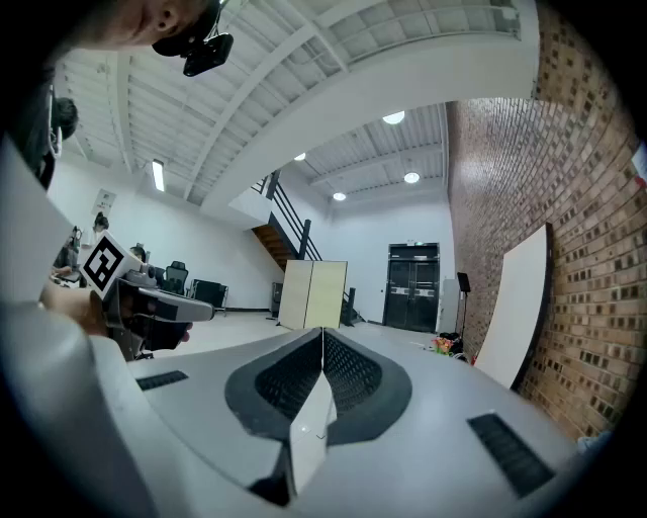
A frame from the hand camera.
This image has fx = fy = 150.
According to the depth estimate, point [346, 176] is 6.33 metres from the camera.
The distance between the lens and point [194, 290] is 2.92 metres.
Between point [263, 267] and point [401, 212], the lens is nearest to point [263, 267].
